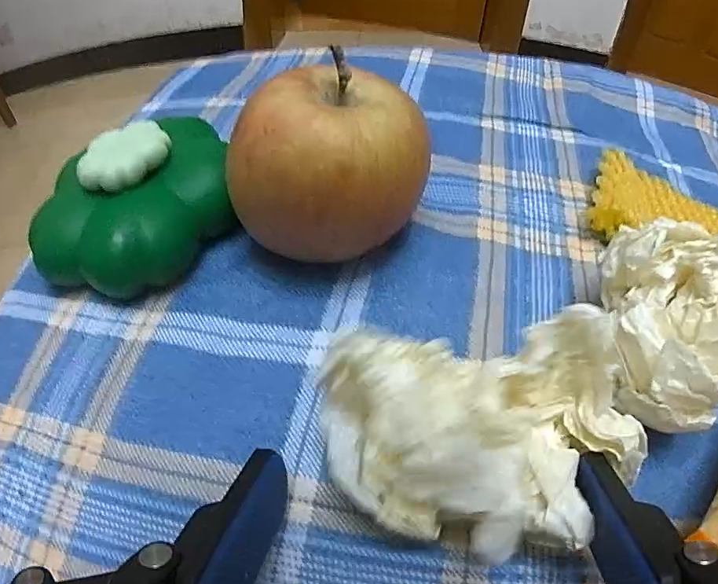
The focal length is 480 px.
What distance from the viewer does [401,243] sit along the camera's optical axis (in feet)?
0.580

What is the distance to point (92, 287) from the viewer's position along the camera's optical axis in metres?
0.166

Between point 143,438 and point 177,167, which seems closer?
point 143,438

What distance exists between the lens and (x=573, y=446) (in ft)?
0.332

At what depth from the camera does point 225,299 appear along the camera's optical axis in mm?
161

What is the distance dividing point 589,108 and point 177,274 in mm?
242

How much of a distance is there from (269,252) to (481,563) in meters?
0.125

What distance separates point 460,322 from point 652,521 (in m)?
0.091

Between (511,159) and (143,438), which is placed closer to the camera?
(143,438)

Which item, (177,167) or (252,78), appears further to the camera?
(252,78)

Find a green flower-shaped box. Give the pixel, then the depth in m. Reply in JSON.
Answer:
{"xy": [126, 212], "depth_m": 0.154}

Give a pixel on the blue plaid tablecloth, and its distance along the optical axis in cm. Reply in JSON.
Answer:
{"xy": [188, 409], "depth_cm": 13.4}

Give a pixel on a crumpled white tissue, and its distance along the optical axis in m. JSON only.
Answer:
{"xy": [456, 440], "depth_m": 0.099}

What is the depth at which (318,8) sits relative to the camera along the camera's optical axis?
1.826 meters

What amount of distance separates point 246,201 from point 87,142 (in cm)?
147.5

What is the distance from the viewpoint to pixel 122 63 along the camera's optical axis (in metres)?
1.598

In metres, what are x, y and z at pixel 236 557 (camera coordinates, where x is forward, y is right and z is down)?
(0.081, -0.025, 0.050)

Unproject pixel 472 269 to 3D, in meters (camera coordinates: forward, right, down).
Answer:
(0.169, 0.040, -0.008)

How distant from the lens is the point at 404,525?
0.331ft

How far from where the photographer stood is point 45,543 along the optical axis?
0.104m

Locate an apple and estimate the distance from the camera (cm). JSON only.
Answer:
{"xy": [326, 171], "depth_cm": 13.3}
